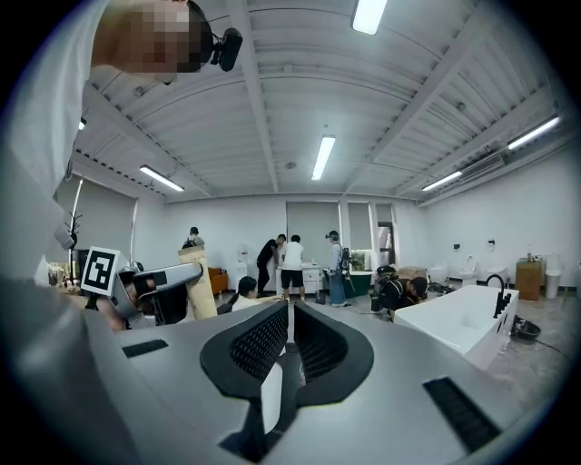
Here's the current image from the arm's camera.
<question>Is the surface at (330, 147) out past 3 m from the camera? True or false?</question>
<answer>false</answer>
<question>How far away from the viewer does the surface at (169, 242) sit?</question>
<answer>3.37 m</answer>
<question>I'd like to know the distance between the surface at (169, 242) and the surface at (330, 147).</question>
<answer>4.81 m</answer>
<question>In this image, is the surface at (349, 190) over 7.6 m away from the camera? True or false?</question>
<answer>false</answer>
